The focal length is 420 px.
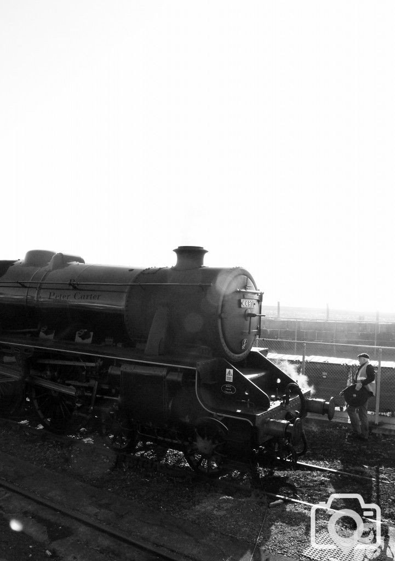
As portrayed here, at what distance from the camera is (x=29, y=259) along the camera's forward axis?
32.8 feet

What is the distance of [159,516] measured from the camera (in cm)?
541

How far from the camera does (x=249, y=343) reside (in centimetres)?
768

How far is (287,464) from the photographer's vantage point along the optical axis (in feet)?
23.1

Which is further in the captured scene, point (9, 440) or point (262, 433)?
point (9, 440)

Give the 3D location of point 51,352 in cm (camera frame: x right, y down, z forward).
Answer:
(-285, 141, 832)

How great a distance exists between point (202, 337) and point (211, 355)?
13.0 inches

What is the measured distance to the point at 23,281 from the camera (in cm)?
952

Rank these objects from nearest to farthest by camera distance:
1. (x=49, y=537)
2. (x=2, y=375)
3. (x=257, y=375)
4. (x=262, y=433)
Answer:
1. (x=49, y=537)
2. (x=262, y=433)
3. (x=257, y=375)
4. (x=2, y=375)

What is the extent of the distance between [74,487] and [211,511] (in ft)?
6.70

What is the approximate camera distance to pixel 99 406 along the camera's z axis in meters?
7.66

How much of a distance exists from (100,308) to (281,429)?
3.84 metres

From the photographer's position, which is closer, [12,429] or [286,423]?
[286,423]

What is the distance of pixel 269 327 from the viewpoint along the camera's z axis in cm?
2662

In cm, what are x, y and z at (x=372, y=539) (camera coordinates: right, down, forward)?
(205, 304, 499)

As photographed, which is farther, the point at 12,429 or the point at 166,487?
the point at 12,429

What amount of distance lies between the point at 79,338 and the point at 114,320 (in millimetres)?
1124

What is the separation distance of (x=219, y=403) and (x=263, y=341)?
11256 mm

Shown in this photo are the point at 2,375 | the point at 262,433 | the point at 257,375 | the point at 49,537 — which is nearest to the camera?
the point at 49,537

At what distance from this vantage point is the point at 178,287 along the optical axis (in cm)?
715

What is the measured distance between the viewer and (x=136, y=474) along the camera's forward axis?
6.61 metres

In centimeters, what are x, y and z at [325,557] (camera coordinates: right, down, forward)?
(139, 302, 462)

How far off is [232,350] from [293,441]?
1676 mm
